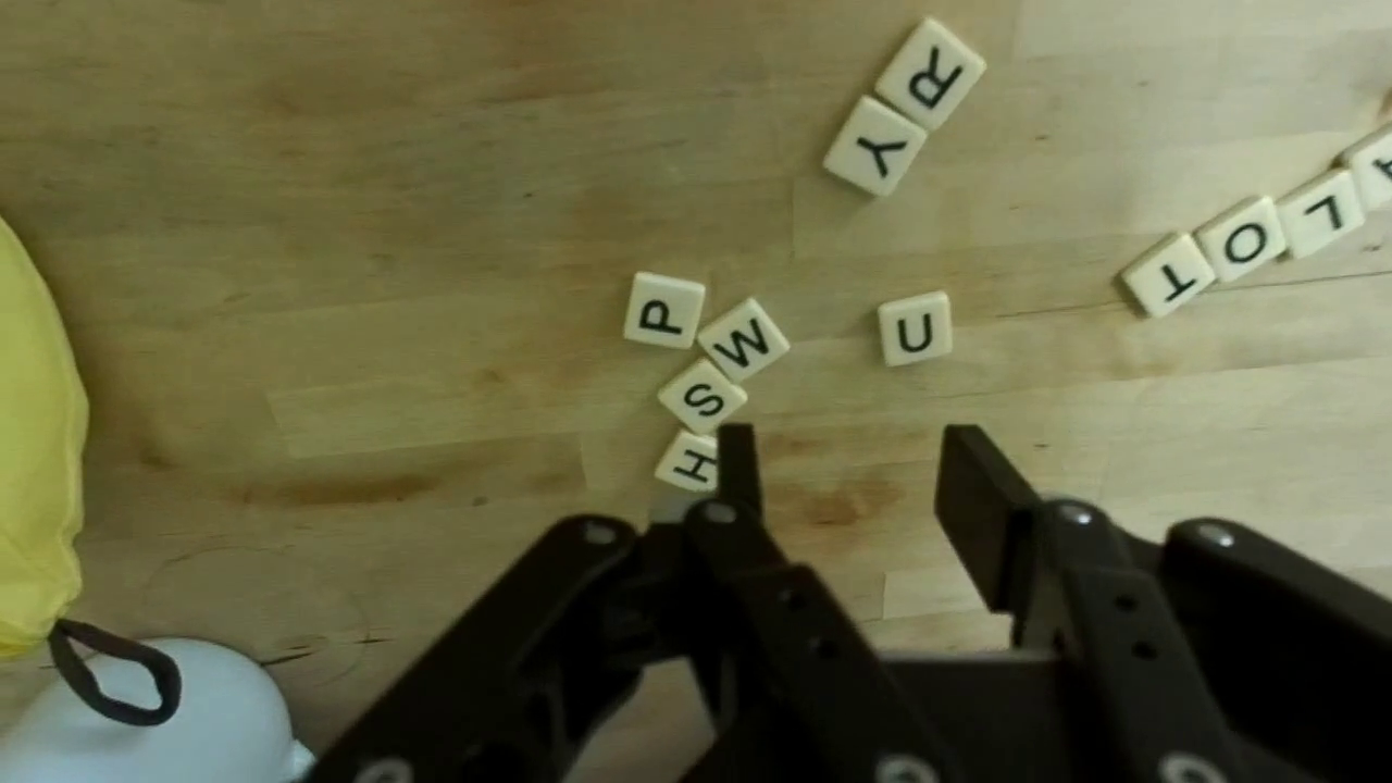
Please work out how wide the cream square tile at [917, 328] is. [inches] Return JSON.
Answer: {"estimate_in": 0.8}
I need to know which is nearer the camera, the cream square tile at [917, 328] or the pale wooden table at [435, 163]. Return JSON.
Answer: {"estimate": "pale wooden table"}
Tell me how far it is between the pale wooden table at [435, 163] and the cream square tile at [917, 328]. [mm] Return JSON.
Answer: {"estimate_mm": 130}
